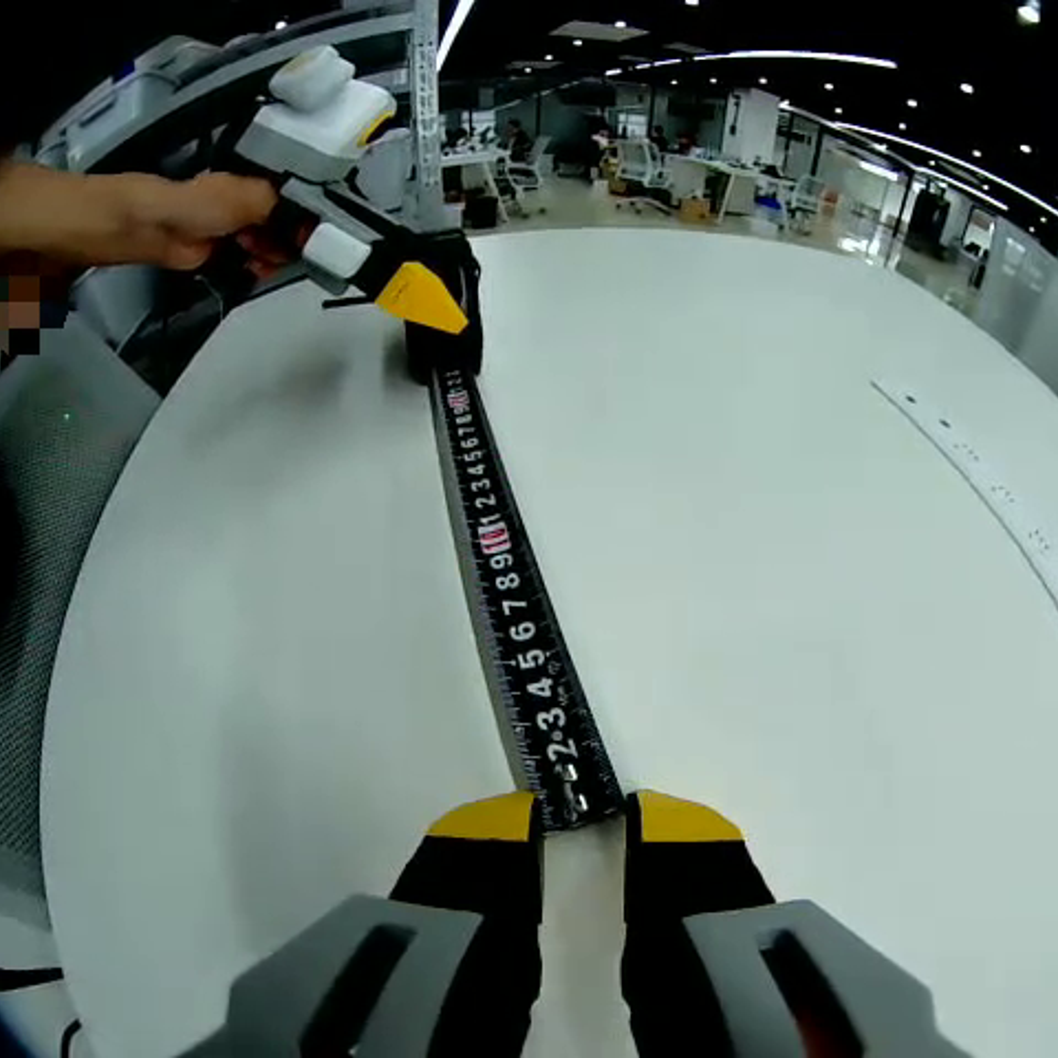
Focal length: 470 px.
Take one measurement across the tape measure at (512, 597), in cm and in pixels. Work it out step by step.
Physical span: about 2.6 cm
Edge pixels: (472, 612), (542, 587)
Span in the image = sqrt((542 - 472)^2 + (612 - 587)^2) = 74 px
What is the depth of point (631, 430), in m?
0.23
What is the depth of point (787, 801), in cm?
12.8
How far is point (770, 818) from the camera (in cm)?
12.5
